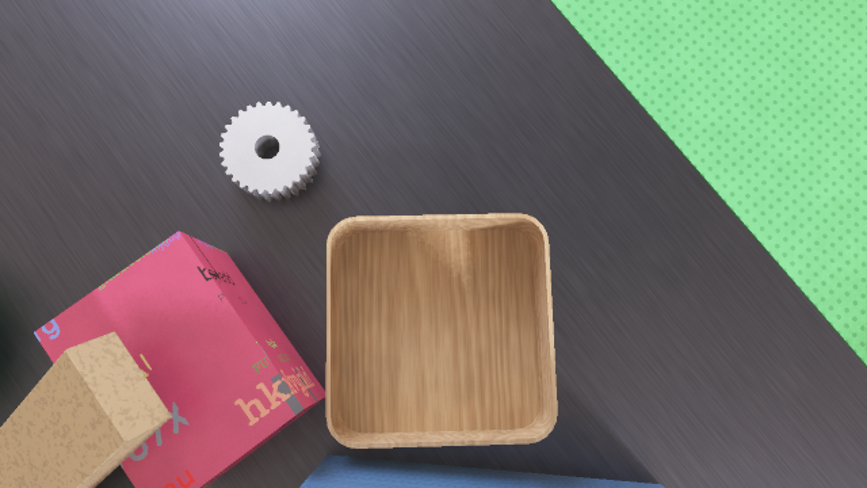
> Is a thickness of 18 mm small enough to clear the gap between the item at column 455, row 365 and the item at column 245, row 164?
yes
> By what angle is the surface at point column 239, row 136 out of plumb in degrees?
90°
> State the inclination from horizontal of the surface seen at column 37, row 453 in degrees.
33°
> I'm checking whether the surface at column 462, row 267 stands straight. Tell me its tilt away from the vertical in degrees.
90°
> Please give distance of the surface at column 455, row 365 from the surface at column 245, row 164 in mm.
157 mm
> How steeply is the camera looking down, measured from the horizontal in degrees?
81°
